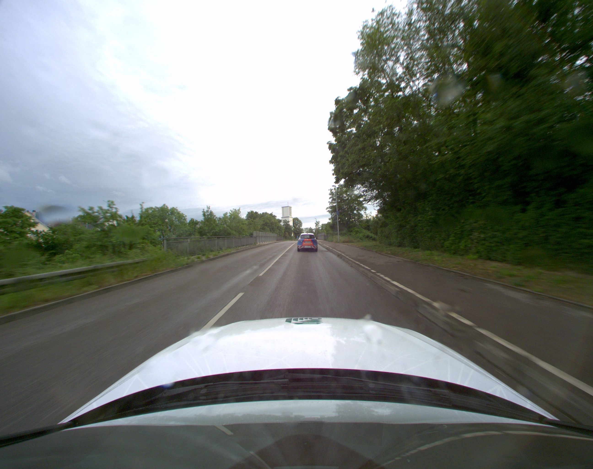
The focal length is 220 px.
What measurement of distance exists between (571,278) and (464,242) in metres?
4.06

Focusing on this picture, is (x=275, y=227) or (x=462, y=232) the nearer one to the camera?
(x=462, y=232)

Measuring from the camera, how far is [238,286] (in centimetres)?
632

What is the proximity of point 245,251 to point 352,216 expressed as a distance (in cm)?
2542

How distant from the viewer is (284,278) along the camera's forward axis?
745cm

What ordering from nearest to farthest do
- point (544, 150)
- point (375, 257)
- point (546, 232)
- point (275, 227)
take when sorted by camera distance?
point (544, 150) < point (546, 232) < point (375, 257) < point (275, 227)

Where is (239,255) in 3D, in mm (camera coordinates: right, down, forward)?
(-4235, 1550, 15473)

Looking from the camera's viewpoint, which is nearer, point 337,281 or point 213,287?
point 213,287

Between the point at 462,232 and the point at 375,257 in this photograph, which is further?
the point at 375,257

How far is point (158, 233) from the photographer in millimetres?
12130

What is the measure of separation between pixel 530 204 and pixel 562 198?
75 cm

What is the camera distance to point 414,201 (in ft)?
41.4

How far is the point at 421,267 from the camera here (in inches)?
311

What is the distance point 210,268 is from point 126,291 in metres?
3.87

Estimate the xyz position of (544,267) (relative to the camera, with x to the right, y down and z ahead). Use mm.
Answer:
(6551, 915, 5968)

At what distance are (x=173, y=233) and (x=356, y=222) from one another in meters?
36.6

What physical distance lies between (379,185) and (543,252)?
31.7 feet

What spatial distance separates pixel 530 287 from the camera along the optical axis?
465 cm

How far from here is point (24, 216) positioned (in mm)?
28201

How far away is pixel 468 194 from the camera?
36.1 feet

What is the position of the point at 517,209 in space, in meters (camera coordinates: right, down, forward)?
(6.98, -0.75, 7.15)

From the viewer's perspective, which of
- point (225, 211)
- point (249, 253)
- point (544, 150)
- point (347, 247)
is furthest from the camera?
point (225, 211)

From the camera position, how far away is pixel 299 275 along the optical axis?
26.1ft
